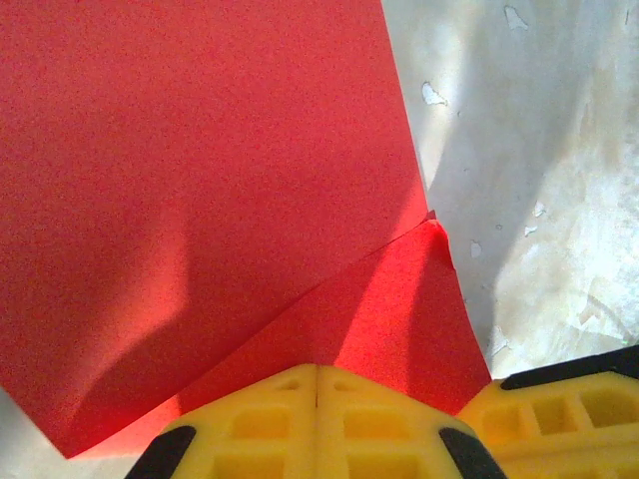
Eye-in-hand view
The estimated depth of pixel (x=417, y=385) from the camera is 4.7 inches.
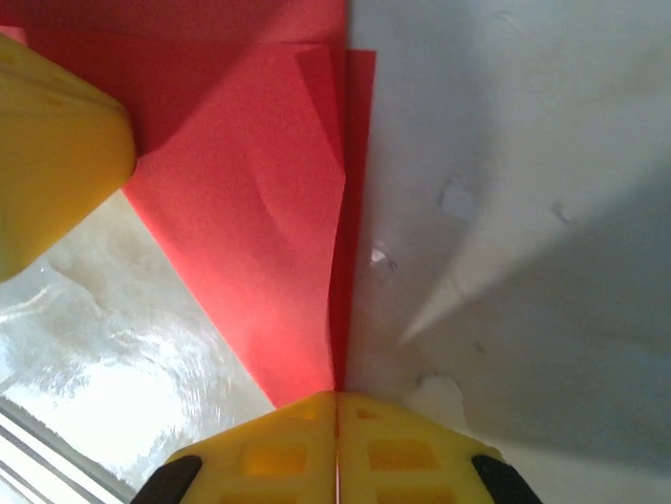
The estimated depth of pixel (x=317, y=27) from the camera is 2.8 inches.
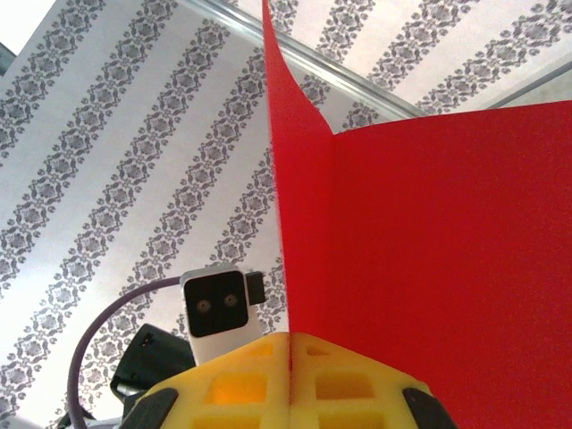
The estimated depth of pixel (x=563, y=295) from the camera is 6.2 inches.
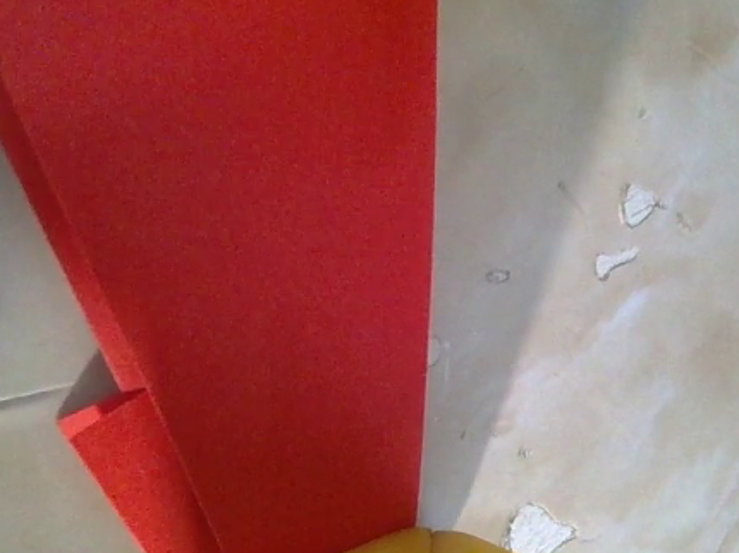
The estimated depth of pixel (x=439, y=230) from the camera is 3.4 inches.
